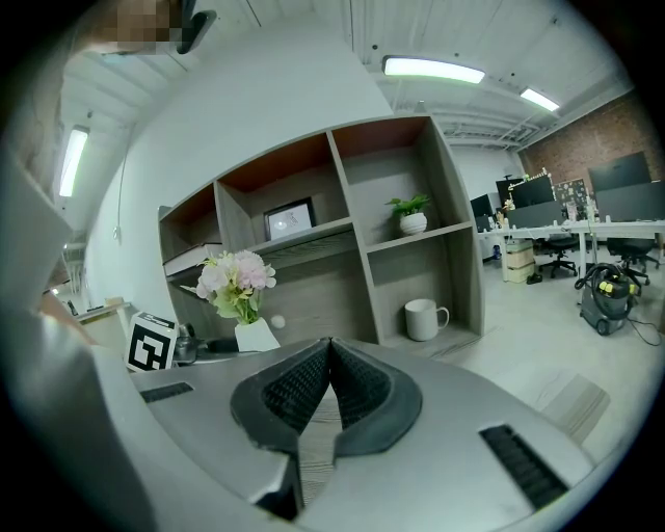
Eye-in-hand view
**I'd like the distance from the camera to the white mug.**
0.35m

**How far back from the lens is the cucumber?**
Cucumber not visible

